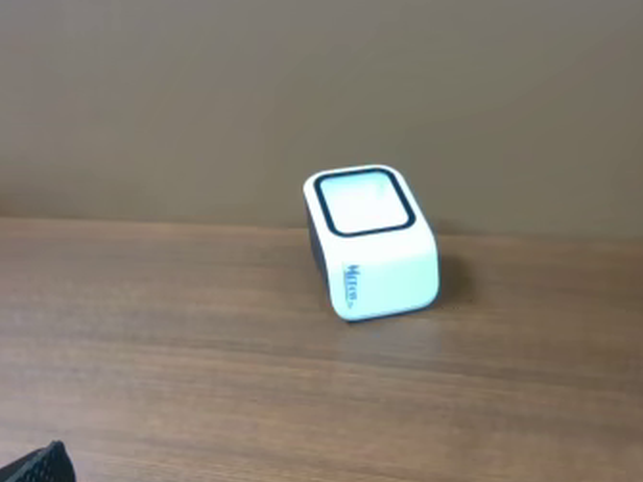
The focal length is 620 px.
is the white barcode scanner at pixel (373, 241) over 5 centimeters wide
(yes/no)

yes

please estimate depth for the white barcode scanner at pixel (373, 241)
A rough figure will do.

It's roughly 0.48 meters from the lens.

